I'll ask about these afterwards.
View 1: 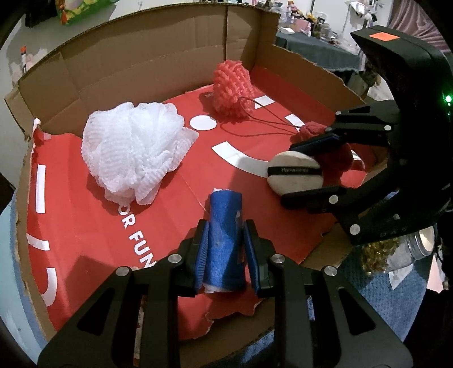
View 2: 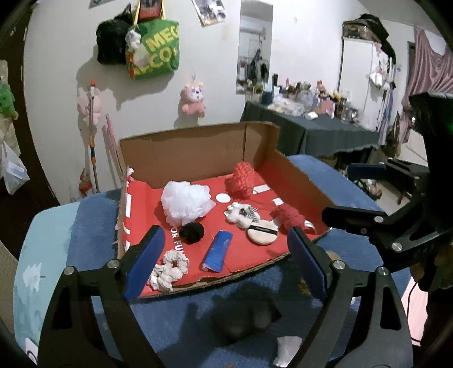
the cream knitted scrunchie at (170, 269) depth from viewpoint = 21.0 centimeters.
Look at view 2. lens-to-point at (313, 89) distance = 141.3 centimeters.
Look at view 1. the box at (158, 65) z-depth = 17.5 centimeters.
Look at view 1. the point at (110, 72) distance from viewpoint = 14.1 centimeters.
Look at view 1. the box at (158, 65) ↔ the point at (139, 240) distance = 20.1 centimeters.
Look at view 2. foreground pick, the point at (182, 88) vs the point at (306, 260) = The point at (306, 260).
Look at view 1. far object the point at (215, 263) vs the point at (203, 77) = The point at (203, 77).
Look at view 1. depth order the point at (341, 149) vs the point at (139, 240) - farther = The point at (341, 149).
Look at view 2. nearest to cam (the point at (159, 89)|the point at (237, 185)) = The point at (237, 185).
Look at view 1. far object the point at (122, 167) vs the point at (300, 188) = The point at (300, 188).
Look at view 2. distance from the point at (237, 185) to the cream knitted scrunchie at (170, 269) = 22.0 centimeters.
